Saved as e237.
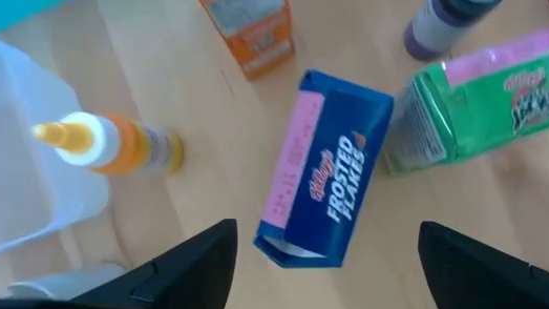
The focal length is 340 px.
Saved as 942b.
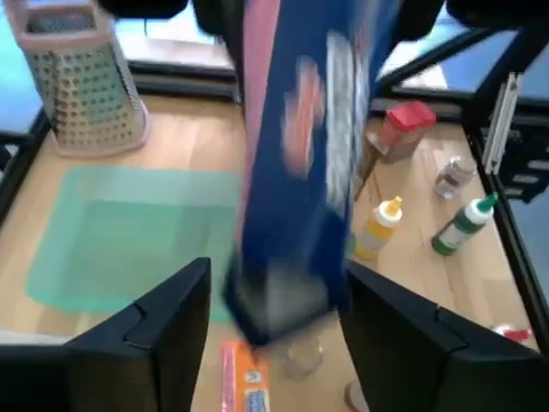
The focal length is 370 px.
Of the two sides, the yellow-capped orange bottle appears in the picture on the right.
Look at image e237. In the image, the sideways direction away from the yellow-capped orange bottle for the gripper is right.
